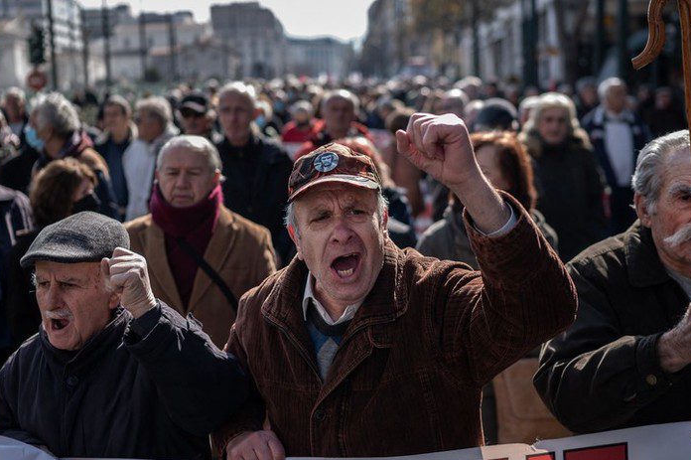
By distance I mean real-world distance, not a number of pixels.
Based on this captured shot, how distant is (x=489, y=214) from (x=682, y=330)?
2.11 ft

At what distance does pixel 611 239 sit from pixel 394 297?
3.04 ft

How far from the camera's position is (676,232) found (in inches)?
126

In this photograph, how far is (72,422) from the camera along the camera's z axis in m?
3.28

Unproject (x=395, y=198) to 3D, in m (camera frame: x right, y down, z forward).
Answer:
(0.31, -0.19, 6.85)

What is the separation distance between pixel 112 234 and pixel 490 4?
1916 inches

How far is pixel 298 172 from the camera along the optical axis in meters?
3.00

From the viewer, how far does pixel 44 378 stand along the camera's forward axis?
332cm

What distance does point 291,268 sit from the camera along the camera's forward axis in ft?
10.2

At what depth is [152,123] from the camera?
8.47 meters

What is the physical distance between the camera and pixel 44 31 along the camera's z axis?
90.5ft

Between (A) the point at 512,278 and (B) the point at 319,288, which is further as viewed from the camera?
(B) the point at 319,288

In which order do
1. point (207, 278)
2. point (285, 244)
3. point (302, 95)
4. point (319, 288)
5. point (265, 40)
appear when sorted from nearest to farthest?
point (319, 288), point (207, 278), point (285, 244), point (302, 95), point (265, 40)

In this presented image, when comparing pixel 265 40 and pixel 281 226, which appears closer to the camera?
pixel 281 226

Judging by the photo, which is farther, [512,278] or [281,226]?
[281,226]

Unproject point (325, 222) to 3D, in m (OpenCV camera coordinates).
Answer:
(-0.05, -0.02, 2.95)

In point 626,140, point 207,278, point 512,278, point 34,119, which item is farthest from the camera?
point 626,140

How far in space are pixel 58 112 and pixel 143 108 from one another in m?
0.95

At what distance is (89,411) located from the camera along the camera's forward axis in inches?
129

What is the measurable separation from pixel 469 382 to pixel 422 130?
744mm

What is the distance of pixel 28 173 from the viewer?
8.18 m

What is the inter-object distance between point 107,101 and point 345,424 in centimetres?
718

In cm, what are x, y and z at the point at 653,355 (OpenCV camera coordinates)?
(80, 32, 291)
